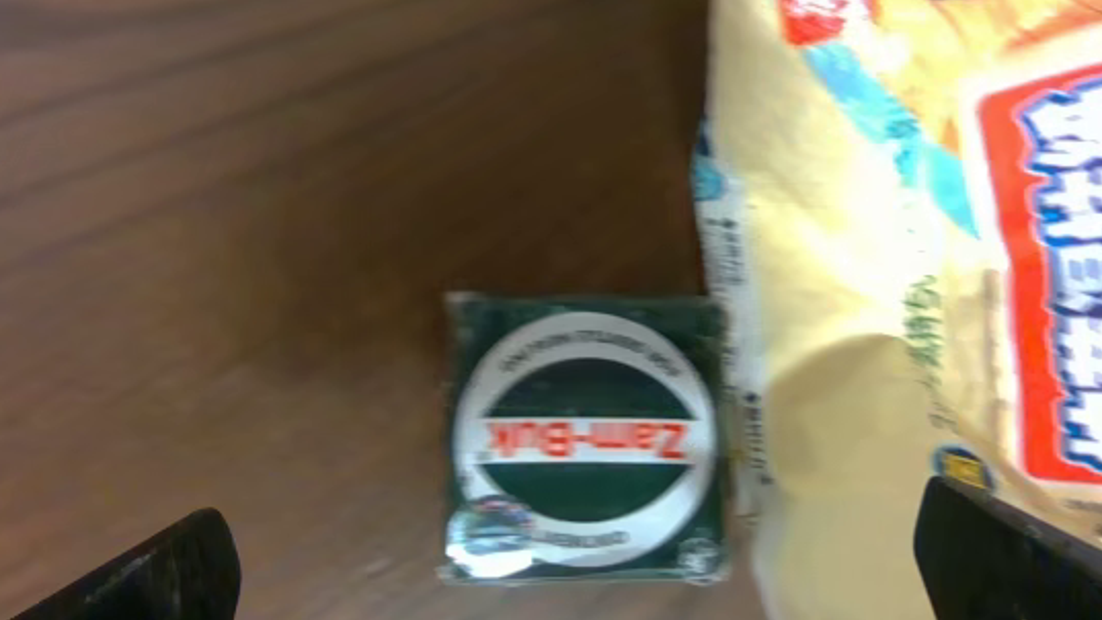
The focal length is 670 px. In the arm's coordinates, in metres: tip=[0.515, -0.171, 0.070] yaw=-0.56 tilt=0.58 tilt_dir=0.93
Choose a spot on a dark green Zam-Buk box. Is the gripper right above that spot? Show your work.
Dark green Zam-Buk box: at (585, 397)
Where the gripper would land: (545, 509)
Offset right in the image: about 0.008 m
Offset up in the image: about 0.024 m
Image right, in the arm's axes = (cos(yaw), sin(yaw)) = (cos(-0.56), sin(-0.56)) = (0.847, -0.531)
Image up, in the arm's axes = (-sin(yaw), cos(yaw)) = (0.531, 0.847)
Move = offset right * image right + offset up * image up = 0.008 * (0.847, -0.531) + 0.024 * (0.531, 0.847) = (0.020, 0.016) m
Goal = tip + move = (0.515, -0.171) + (0.020, 0.016) = (0.535, -0.155) m
Length of the move = sqrt(0.020^2 + 0.016^2) = 0.026 m
Lined up (within 0.02 m)? 0.026 >= 0.02, so no
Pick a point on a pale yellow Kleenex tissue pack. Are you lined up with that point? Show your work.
Pale yellow Kleenex tissue pack: at (959, 142)
Where the gripper would land: (545, 509)
Offset right in the image: about 0.086 m
Offset up in the image: about 0.078 m
Image right, in the arm's axes = (cos(yaw), sin(yaw)) = (cos(-0.56), sin(-0.56)) = (0.847, -0.531)
Image up, in the arm's axes = (-sin(yaw), cos(yaw)) = (0.531, 0.847)
Move = offset right * image right + offset up * image up = 0.086 * (0.847, -0.531) + 0.078 * (0.531, 0.847) = (0.114, 0.020) m
Goal = tip + move = (0.515, -0.171) + (0.114, 0.020) = (0.629, -0.151) m
Length of the move = sqrt(0.114^2 + 0.020^2) = 0.116 m
Lined up (within 0.02 m)? 0.116 >= 0.02, so no
